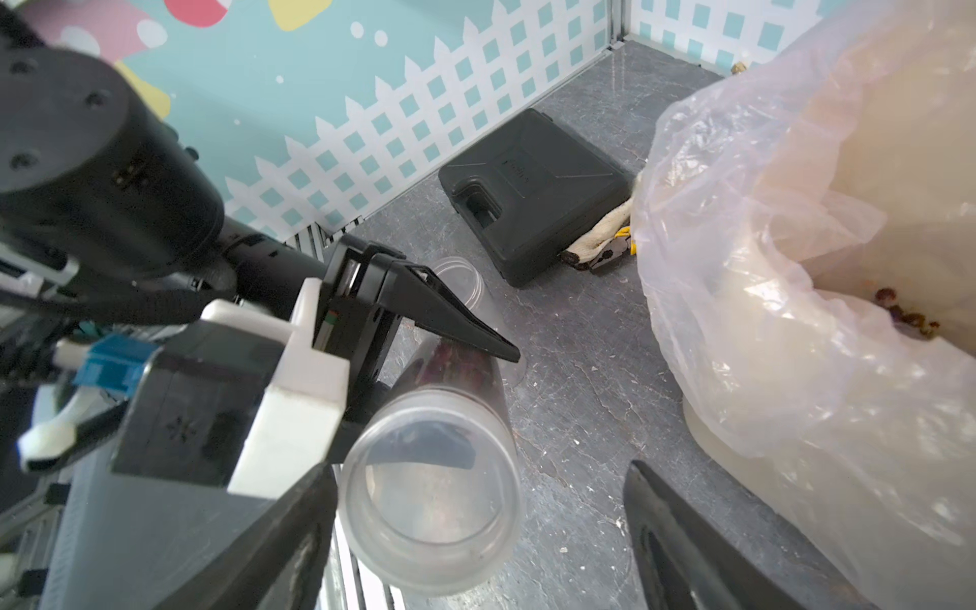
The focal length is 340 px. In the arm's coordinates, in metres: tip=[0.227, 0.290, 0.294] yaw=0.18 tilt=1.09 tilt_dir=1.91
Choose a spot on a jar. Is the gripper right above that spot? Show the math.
Jar: at (449, 407)
Spot straight below the gripper: (488, 493)
Error right in the image ≈ -0.008 m
Error up in the image ≈ 0.019 m
Image right, in the arm's axes = (cos(yaw), sin(yaw)) = (cos(0.18), sin(0.18)) = (0.984, 0.179)
Image up, in the arm's axes = (-sin(yaw), cos(yaw)) = (-0.179, 0.984)
Move = error right × image right + error up × image up = -0.008 × (0.984, 0.179) + 0.019 × (-0.179, 0.984) = (-0.011, 0.017) m
Target = tip + move = (0.227, 0.290) + (-0.011, 0.017) = (0.216, 0.307) m
Distance to move = √((-0.011)² + 0.017²) = 0.02025 m
Lined up (within 0.02 m)? 0.02025 ≥ 0.02, so no
